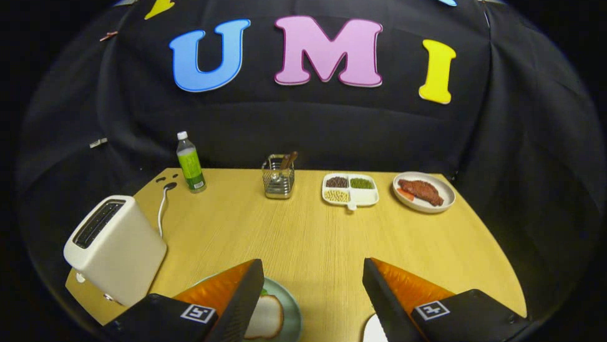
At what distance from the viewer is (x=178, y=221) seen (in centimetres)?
46.3

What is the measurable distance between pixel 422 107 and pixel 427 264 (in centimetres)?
60.3

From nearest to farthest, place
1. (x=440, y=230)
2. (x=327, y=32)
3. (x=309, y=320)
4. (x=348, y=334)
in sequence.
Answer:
(x=348, y=334) < (x=309, y=320) < (x=440, y=230) < (x=327, y=32)

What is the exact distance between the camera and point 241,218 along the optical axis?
482 millimetres

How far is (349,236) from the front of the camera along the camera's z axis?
0.41 m

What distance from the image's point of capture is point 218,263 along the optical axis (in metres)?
0.35

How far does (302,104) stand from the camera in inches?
25.51

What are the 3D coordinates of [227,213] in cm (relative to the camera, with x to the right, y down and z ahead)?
(-20.2, 12.4, 50.3)

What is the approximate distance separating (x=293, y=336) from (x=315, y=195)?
1.374 feet

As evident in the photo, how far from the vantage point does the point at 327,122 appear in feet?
2.21

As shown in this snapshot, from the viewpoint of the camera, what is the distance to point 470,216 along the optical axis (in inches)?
16.01

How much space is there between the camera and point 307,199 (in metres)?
0.55

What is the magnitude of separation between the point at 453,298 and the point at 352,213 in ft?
1.40

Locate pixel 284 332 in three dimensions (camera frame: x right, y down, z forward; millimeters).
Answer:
(-33, 270, 206)

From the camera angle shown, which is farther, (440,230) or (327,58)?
(327,58)

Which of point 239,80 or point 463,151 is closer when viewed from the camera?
point 239,80

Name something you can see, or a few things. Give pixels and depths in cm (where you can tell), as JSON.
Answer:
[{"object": "smooth cream boxy toaster", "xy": [115, 249]}, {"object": "soft bread slice", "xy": [266, 318], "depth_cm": 22.7}]

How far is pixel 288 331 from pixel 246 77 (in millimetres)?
762
